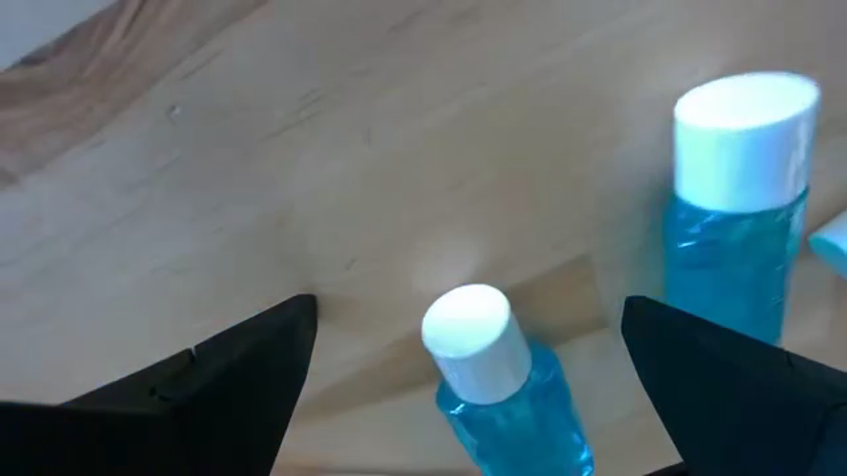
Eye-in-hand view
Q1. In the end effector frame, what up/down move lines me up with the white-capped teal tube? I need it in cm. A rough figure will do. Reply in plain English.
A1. The white-capped teal tube is 1 centimetre down.

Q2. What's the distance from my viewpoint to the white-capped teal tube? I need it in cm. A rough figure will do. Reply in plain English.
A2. 10 centimetres or so.

